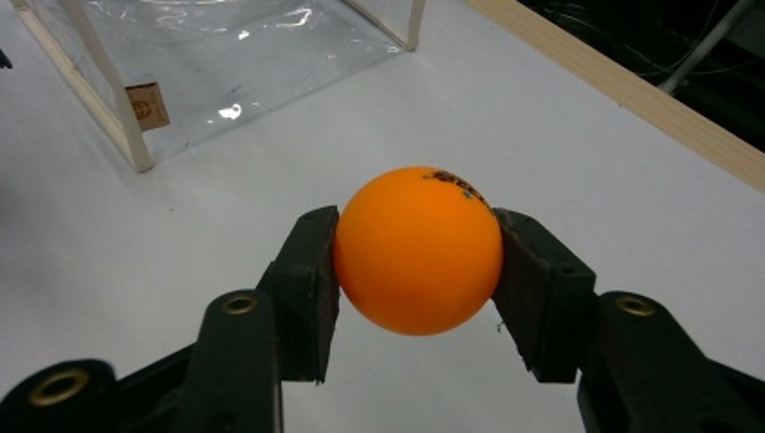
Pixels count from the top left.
* **the small tan label seen at column 145, row 94 span:** 1.1 in.
* **the small tan label seen at column 145, row 94 distance from lens:** 8.6 in.
* **true width of the orange ball:** 1.3 in.
